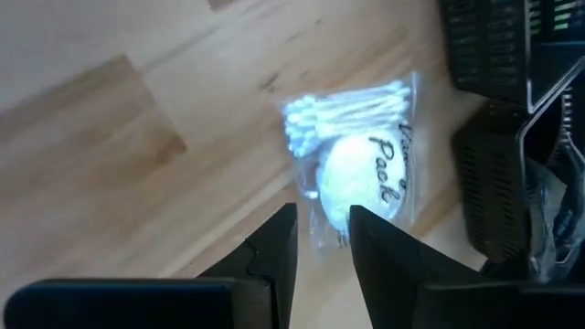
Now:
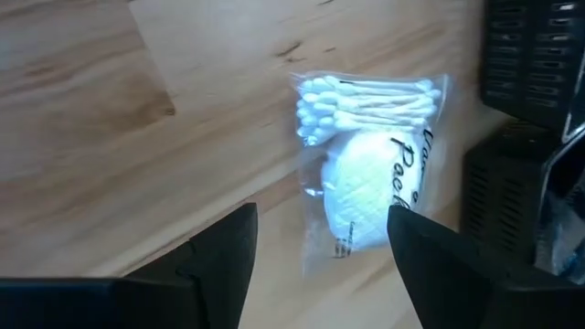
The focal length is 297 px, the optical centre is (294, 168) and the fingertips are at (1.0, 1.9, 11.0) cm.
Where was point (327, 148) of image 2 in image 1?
[318, 155]
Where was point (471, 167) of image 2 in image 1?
[461, 148]
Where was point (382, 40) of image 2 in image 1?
[351, 55]
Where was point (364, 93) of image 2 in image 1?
[340, 104]
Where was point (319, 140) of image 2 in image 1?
[306, 150]
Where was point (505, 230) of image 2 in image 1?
[503, 201]
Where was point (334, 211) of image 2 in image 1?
[331, 208]
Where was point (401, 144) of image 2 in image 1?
[379, 141]
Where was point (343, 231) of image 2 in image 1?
[341, 223]
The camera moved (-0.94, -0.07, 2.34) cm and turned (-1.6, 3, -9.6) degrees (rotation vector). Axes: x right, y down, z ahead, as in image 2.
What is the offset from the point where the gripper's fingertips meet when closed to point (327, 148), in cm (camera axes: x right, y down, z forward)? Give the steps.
In image 1: (318, 155)
Lens distortion: small
With the camera's turn undone = (318, 155) rotated by (1.6, -3, 9.6) degrees = (305, 150)
Parallax in x = 305 - 327 = -22 px
Pixels from centre = 305 - 294 = 11 px
Depth = (focal length · move right - pixels from centre · move ahead) / parallax = (297 · (-0.94) - 11 · 2.34) / (-22) = (-279.18 - 25.74) / (-22) = -304.92 / (-22) = 13.9 cm
Right of the camera = (x - centre x) · depth / focal length = (327 - 294) · 13.9 / 297 = 1.5 cm
Down from the camera = (y - centre y) · depth / focal length = (148 - 168) · 13.9 / 297 = -0.9 cm
From the fingertips = (right, down, depth) - fingertips = (1.5, -0.9, 13.9) - (1.0, 1.9, 11.0) = (0.5, -2.8, 2.9) cm
Would closing now pinch that exact spot? no
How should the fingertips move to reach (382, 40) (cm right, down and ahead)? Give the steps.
In image 1: (351, 55)
Lens distortion: small
With the camera's turn undone = (351, 55) rotated by (1.6, -3, 9.6) degrees = (354, 57)
Parallax in x = 354 - 382 = -28 px
Pixels from centre = 354 - 294 = 60 px
Depth = (focal length · move right - pixels from centre · move ahead) / parallax = (297 · (-0.94) - 60 · 2.34) / (-28) = (-279.18 - 140.4) / (-28) = -419.58 / (-28) = 15.0 cm
Right of the camera = (x - centre x) · depth / focal length = (382 - 294) · 15.0 / 297 = 4.4 cm
Down from the camera = (y - centre y) · depth / focal length = (40 - 168) · 15.0 / 297 = -6.5 cm
From the fingertips = (right, down, depth) - fingertips = (4.4, -6.5, 15.0) - (1.0, 1.9, 11.0) = (3.4, -8.4, 4.0) cm
Would closing now pinch that exact spot? no
